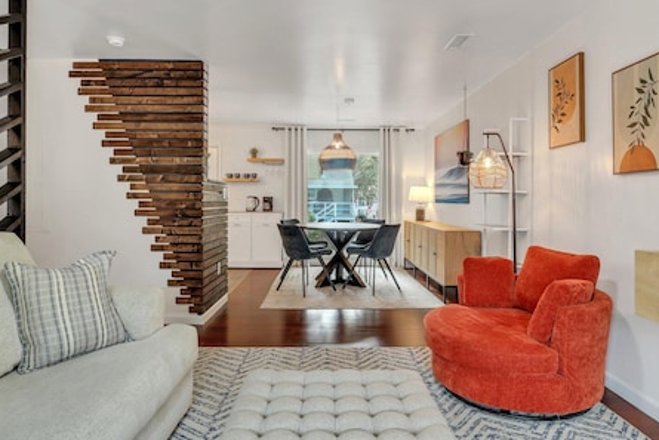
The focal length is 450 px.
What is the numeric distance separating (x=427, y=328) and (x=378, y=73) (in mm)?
2764

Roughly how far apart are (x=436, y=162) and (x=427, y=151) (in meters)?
0.67

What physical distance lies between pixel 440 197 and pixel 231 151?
364 cm

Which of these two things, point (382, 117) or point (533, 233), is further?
point (382, 117)

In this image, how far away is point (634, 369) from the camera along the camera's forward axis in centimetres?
261

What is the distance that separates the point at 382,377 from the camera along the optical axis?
1.99 metres

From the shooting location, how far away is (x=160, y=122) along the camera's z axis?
413 centimetres

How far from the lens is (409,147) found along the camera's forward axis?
7.78 m

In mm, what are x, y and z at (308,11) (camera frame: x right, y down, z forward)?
(-143, -1454, 3061)

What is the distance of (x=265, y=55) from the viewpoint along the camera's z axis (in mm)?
4041

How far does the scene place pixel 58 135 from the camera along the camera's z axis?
13.5 ft

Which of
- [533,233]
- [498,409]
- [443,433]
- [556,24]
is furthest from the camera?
[533,233]

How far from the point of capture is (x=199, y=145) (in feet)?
13.6

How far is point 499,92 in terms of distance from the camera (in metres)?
4.47

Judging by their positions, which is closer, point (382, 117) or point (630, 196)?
point (630, 196)

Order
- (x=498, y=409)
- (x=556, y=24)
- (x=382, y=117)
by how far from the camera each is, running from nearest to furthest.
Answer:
1. (x=498, y=409)
2. (x=556, y=24)
3. (x=382, y=117)

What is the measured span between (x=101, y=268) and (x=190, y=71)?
243cm

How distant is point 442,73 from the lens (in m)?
4.53

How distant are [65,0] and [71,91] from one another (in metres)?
1.32

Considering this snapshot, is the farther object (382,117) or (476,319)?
(382,117)

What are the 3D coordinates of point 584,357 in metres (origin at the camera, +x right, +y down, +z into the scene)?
(1.32, 0.71, 2.35)

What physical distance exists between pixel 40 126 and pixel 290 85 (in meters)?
2.49

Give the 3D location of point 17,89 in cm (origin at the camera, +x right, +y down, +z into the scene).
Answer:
(-189, -80, 273)
